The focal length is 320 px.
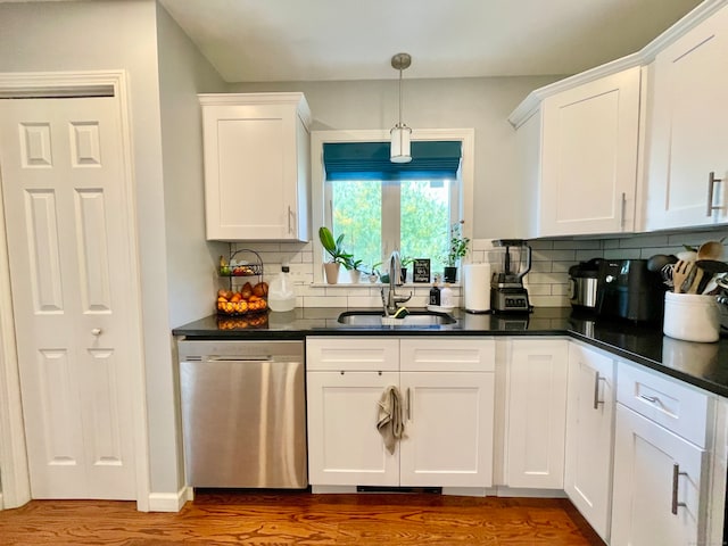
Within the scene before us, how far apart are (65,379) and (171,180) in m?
1.15

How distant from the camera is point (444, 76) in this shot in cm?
221

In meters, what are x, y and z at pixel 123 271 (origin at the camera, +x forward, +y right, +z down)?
(1.60, -1.19, -0.01)

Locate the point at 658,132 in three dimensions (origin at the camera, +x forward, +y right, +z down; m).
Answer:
(1.49, 1.35, -0.65)

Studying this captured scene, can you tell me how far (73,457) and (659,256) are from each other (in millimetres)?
3159

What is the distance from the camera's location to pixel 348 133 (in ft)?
7.47

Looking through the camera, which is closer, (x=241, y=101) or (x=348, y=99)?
(x=241, y=101)

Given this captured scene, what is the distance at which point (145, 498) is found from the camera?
1.66 m

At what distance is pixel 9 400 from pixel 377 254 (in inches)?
85.9

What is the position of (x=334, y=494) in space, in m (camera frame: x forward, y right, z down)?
(1.78, -0.16, 1.21)

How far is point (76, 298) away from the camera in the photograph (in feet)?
5.32

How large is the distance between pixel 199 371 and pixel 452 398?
1296 millimetres

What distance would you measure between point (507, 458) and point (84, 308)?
2.28 metres

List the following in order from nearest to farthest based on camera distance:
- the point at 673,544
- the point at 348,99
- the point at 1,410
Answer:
1. the point at 673,544
2. the point at 1,410
3. the point at 348,99

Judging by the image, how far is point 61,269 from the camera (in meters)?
1.62

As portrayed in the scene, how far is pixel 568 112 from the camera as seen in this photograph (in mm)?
1750

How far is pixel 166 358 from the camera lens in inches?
64.1

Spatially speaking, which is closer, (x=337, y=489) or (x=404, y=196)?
(x=337, y=489)

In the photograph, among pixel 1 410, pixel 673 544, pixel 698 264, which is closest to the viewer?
pixel 673 544

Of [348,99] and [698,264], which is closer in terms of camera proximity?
[698,264]

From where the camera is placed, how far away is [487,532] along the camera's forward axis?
1.55 meters

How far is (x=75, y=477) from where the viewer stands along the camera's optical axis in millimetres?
1707

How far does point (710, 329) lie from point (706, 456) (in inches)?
24.6
